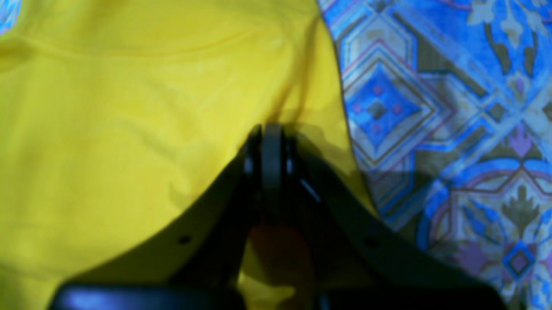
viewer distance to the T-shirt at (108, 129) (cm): 14
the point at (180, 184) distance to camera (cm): 13
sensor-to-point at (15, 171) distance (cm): 15
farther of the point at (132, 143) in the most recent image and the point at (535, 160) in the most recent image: point at (132, 143) in the most recent image
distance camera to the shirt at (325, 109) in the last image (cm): 12
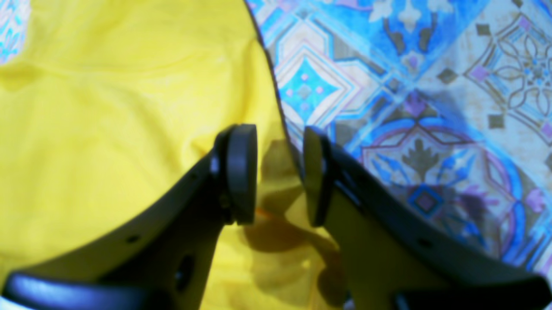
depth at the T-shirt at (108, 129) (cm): 17
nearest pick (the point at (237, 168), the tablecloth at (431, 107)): point at (237, 168)
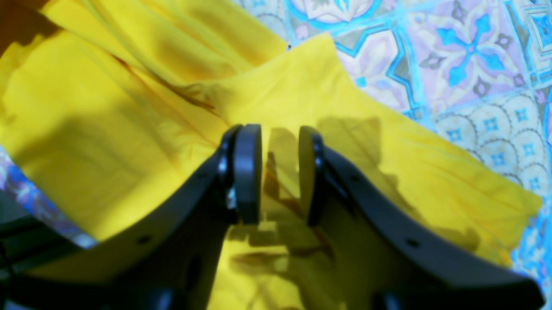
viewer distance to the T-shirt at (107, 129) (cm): 18
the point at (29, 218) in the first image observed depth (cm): 14
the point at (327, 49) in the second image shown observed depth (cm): 15
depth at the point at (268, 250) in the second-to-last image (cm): 13
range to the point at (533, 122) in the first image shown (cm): 10
